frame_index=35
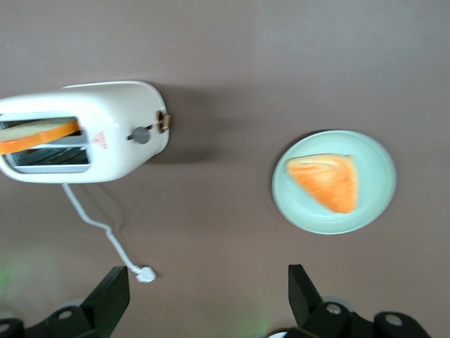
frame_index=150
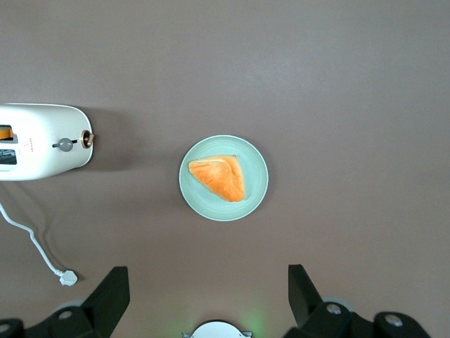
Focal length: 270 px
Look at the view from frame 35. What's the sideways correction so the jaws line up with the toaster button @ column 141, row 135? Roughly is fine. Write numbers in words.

Left four inches

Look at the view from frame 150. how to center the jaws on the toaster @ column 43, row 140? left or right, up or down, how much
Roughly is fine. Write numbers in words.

Left twelve inches / up two inches

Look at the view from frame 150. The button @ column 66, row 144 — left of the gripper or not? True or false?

True

